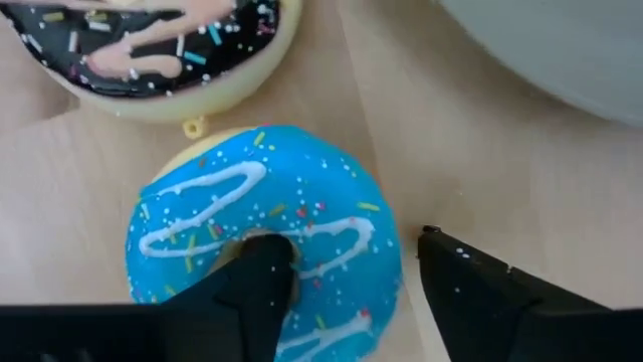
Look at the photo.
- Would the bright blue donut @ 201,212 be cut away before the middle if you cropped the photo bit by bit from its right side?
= no
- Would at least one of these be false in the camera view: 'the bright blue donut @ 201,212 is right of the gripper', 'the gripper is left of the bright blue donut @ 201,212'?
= yes
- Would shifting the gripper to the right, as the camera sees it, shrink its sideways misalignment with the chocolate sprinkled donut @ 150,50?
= no
